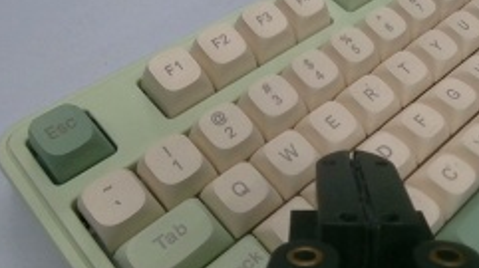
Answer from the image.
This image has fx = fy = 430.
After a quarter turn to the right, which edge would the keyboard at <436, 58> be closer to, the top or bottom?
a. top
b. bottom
b.

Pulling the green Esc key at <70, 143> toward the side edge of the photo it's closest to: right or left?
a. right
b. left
b.

